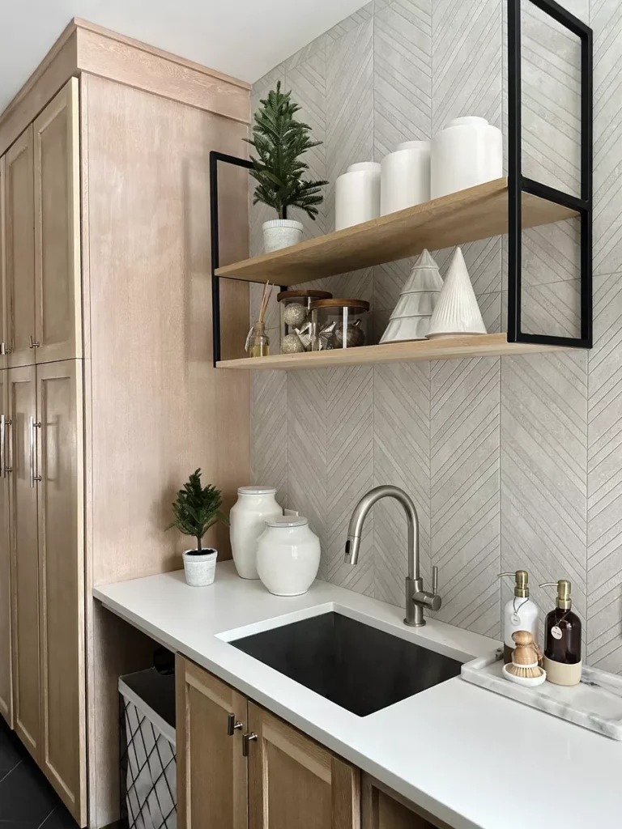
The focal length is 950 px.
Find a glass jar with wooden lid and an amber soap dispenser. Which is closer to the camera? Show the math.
Glass jar with wooden lid: at (297, 318), depth ≈ 259.1 cm
Amber soap dispenser: at (562, 639), depth ≈ 204.8 cm
Comparison: 204.8 < 259.1
Closer to the camera: amber soap dispenser
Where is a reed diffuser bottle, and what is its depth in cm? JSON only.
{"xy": [259, 329], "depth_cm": 273.9}
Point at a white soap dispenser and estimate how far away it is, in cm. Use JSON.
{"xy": [518, 613], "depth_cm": 211.1}
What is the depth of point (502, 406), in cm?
232.5
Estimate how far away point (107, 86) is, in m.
2.837
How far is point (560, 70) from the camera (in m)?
2.151
